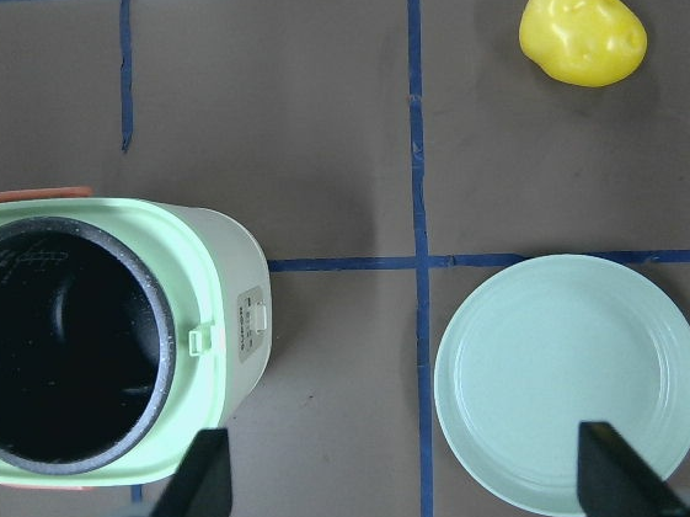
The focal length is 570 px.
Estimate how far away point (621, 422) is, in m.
0.45
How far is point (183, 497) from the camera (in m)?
0.11
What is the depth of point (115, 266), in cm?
41.1
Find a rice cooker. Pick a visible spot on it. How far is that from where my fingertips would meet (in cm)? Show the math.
Where the fingertips would meet: at (399, 436), depth ~ 16.0 cm
Rice cooker: at (240, 292), depth ~ 35.9 cm
Forward = object depth - fingertip depth = 35.9 - 16.0 = 19.9 cm
Right of the fingertips ~ -8.5 cm
Down from the fingertips ~ -1.9 cm
Total distance = sqrt(forward**2 + right**2 + down**2) = sqrt(19.9**2 + (-8.5)**2 + (-1.9)**2) = 21.7 cm
